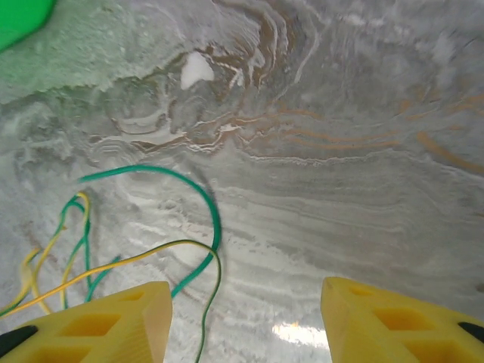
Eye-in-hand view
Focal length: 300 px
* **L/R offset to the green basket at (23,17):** left by 16 cm
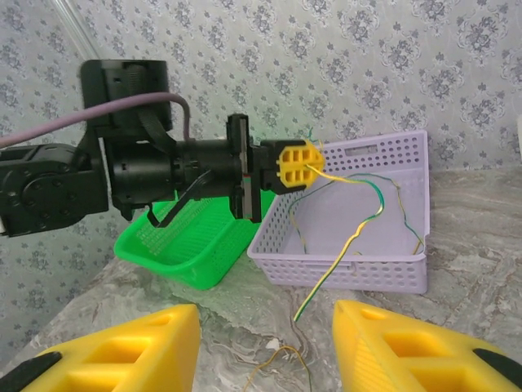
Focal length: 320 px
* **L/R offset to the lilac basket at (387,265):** right by 16 cm
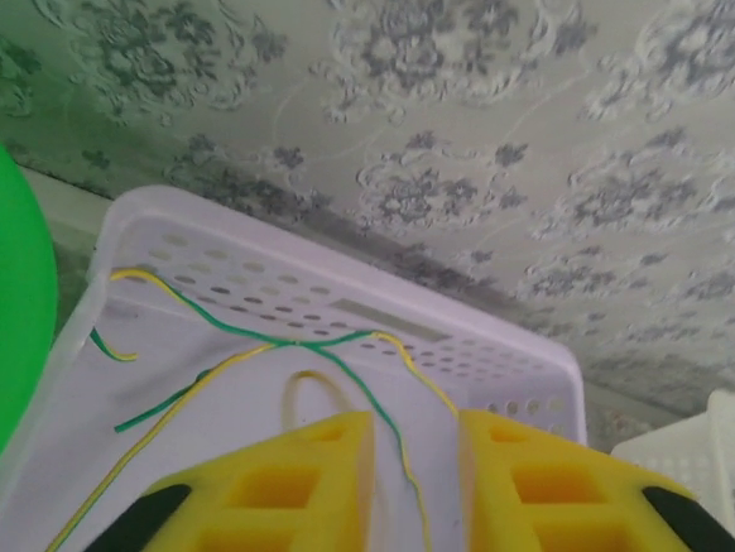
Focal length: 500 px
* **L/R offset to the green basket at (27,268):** left by 9 cm
